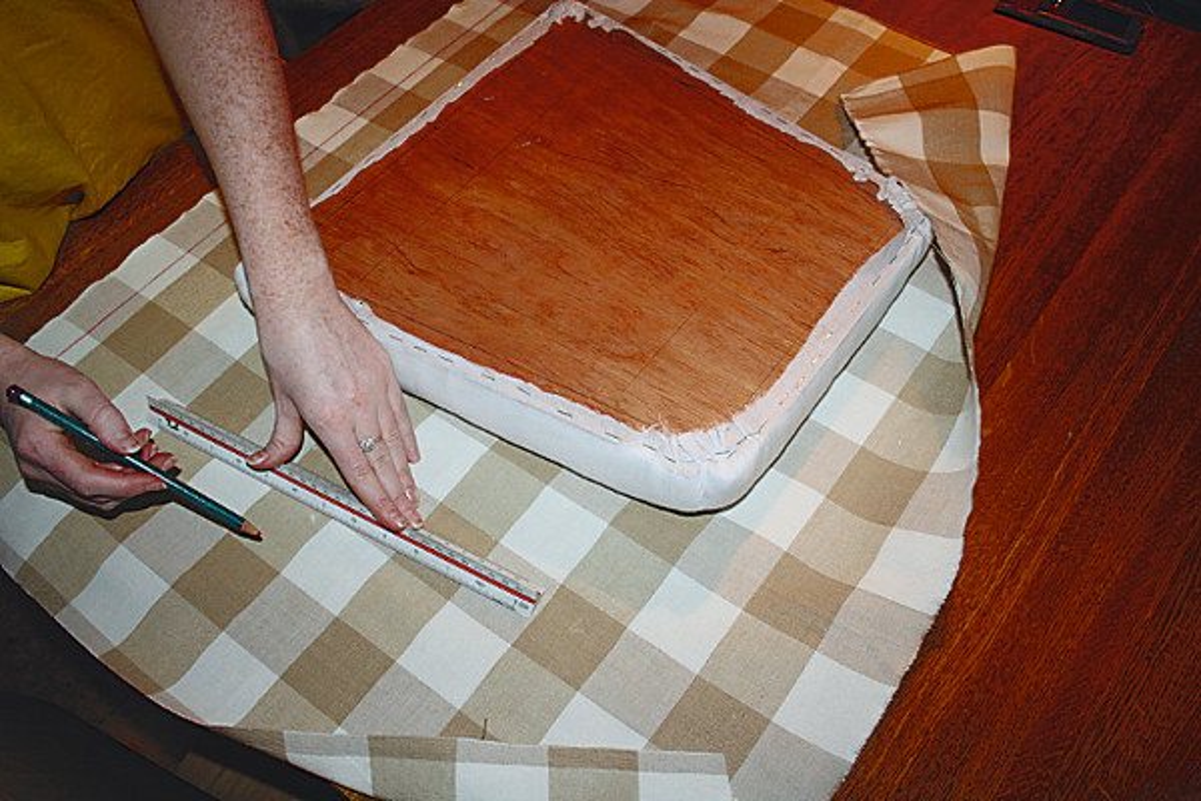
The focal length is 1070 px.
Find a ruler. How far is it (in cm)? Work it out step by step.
Location: (349, 511)
Edges: (149, 403), (537, 603)
Apparent span = √((537 − 149)² + (603 − 403)²) = 437 px
Physical span ≈ 30.0 cm
Distance = focal length × physical span ÷ apparent span = 1070 × 30.0 ÷ 437 = 73.5 cm
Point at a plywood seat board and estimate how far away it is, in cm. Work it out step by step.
Location: (605, 235)
Edges: (321, 203), (877, 251)
Apparent span = √((877 − 321)² + (251 − 203)²) = 558 px
Physical span ≈ 40.5 cm
Distance = focal length × physical span ÷ apparent span = 1070 × 40.5 ÷ 558 = 77.7 cm
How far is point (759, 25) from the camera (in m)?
1.016
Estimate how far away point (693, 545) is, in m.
0.737
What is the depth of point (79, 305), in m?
0.839
